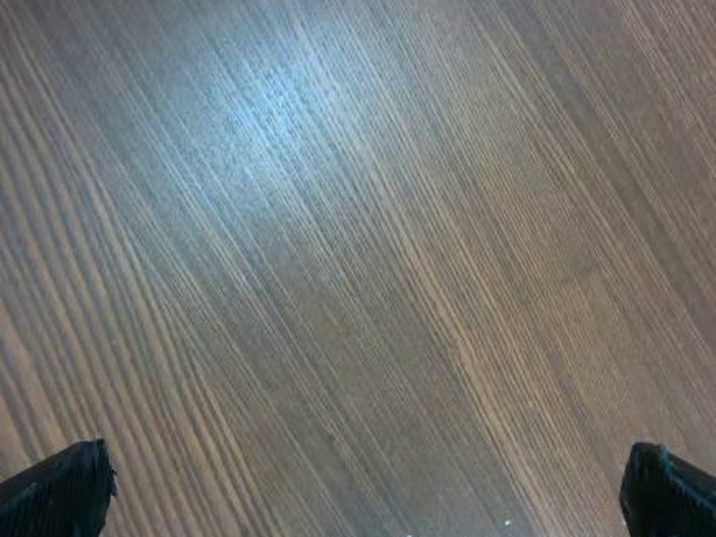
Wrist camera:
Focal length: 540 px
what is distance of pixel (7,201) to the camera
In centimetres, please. 28.0 centimetres
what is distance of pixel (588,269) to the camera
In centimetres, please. 30.3 centimetres
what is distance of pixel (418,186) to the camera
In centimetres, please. 29.7 centimetres
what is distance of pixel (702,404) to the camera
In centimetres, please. 30.4 centimetres
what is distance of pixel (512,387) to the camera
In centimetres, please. 29.5 centimetres
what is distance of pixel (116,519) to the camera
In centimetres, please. 27.5 centimetres
